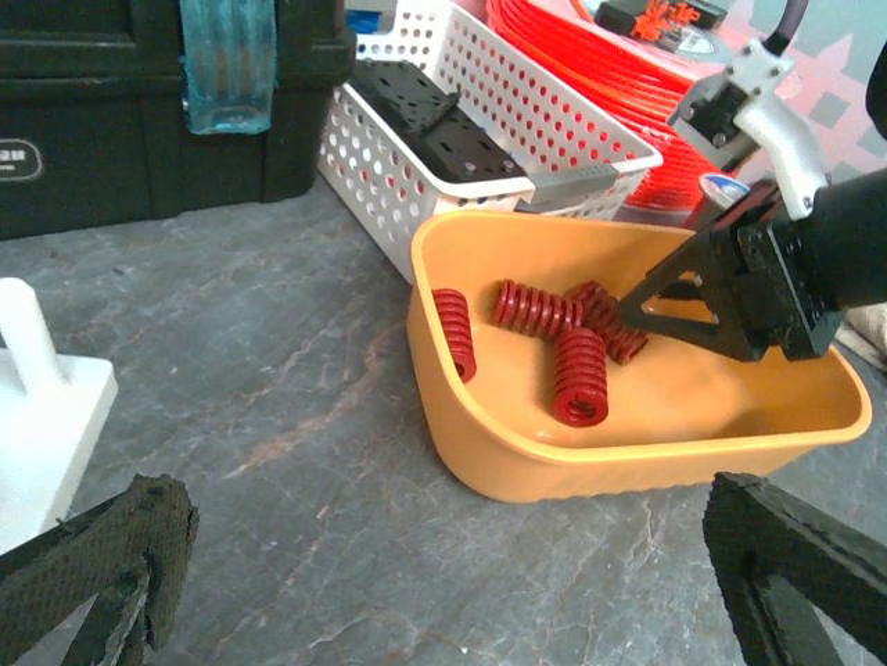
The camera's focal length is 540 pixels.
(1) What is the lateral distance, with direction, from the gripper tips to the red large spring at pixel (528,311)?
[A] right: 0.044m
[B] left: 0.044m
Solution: [A] right: 0.044m
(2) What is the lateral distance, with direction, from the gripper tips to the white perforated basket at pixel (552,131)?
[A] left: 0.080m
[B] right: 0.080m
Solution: [B] right: 0.080m
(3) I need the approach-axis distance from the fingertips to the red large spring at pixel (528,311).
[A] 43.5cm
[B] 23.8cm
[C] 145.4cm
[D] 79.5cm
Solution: [B] 23.8cm
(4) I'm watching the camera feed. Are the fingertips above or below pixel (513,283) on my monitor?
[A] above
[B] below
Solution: [B] below
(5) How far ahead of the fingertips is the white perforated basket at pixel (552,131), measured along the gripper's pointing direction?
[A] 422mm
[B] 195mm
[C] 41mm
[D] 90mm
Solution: [A] 422mm
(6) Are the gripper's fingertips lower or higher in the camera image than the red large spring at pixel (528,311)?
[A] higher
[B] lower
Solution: [B] lower
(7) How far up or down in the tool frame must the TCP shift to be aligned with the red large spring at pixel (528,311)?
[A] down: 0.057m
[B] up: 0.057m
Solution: [A] down: 0.057m
